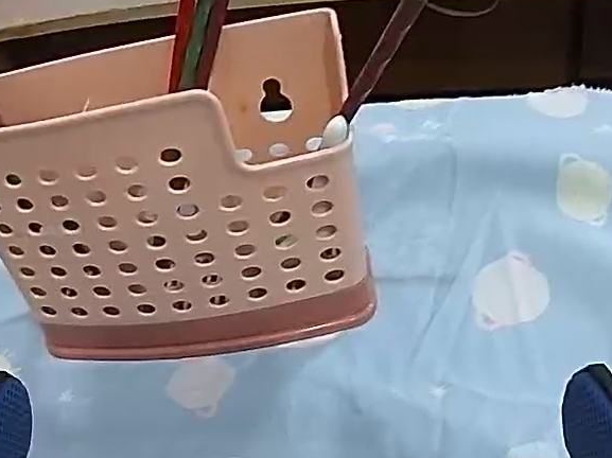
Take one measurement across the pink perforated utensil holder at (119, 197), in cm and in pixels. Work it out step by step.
True size ≈ 16.0 cm
Opposite edges: (130, 46), (187, 357)
Size in the image = sqrt((187 - 130)^2 + (357 - 46)^2) = 316 px
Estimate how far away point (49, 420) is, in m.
0.31
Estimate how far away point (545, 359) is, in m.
0.30
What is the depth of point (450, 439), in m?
0.27
